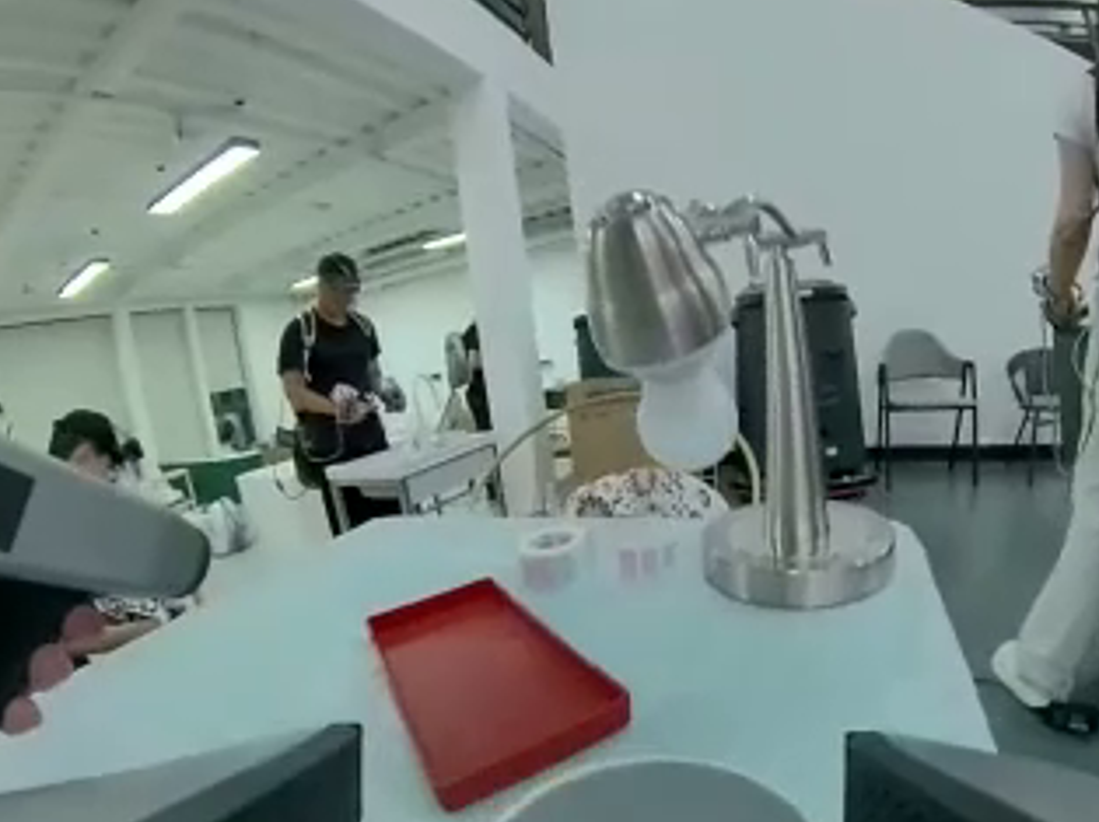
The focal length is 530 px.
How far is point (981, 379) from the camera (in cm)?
248.4
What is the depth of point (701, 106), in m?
2.717
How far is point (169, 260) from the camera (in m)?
4.119
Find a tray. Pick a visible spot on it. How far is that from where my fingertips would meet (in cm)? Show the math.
Where the fingertips would meet: at (563, 735), depth ≈ 10.7 cm
Tray: at (491, 694), depth ≈ 28.6 cm
Ahead = object depth - fingertip depth = 28.6 - 10.7 = 17.9 cm
Right of the fingertips ≈ -5.3 cm
Down from the fingertips ≈ 6.5 cm
Straight-line distance = √(ahead² + right² + down²) = √(17.9² + (-5.3)² + 6.5²) = 19.8 cm
